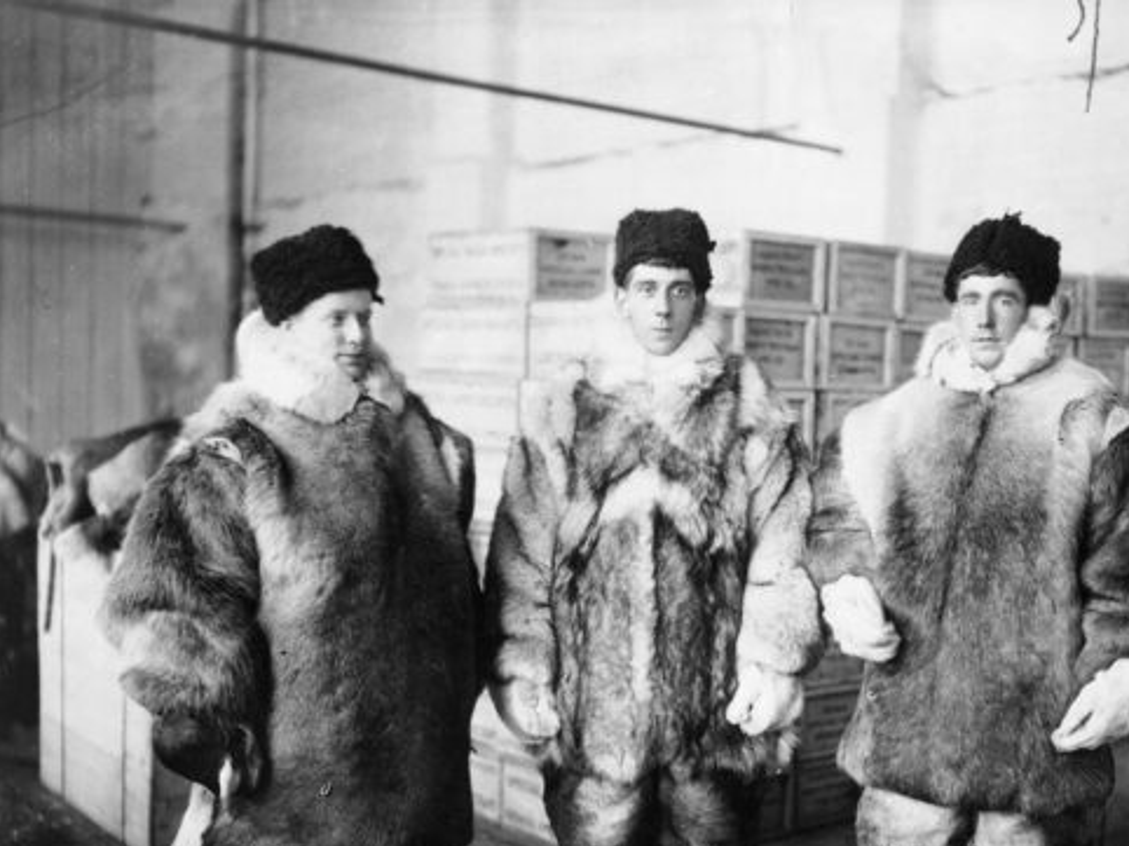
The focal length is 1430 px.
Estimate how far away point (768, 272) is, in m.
4.590
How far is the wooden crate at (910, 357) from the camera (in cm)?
507.8
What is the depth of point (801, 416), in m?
4.777
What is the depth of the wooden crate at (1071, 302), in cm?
586.7
